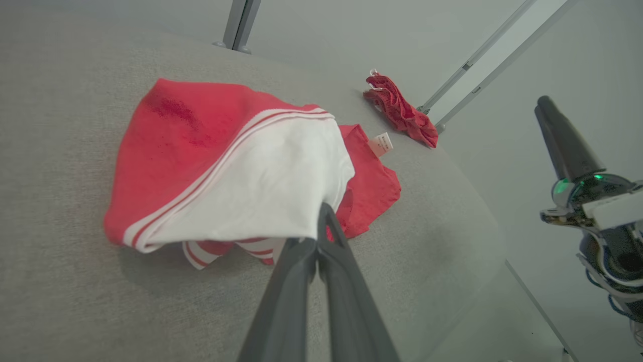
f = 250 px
Q: Let me check the distance from pixel (440, 52) to pixel (389, 223).
(A) 2013 millimeters
(B) 994 millimeters
(C) 4074 millimeters
A: B
Q: Let me check the distance from pixel (497, 188) to pixel (227, 75).
(A) 1193 millimeters
(B) 2364 millimeters
(C) 602 millimeters
A: A
Q: Let me check the distance from pixel (121, 31) to pixel (431, 94).
(A) 1250 millimeters
(B) 5837 millimeters
(C) 2701 millimeters
A: A
Q: When you look at this picture and think about how far things are from the camera, which would you say is nearer, pixel (424, 282) or pixel (431, 94)?
(A) pixel (424, 282)
(B) pixel (431, 94)
A: A
Q: What's the camera's distance to pixel (227, 75)?
(A) 99 millimeters
(B) 307 millimeters
(C) 174 millimeters
(D) 56 millimeters
A: B
Q: Checking: how far is pixel (389, 223) from my camera right now?
(A) 487 millimeters
(B) 784 millimeters
(C) 303 millimeters
(D) 188 millimeters
A: C
Q: I'd like the distance from the camera to pixel (497, 188).
(A) 405 millimeters
(B) 661 millimeters
(C) 1756 millimeters
(D) 1077 millimeters
A: D
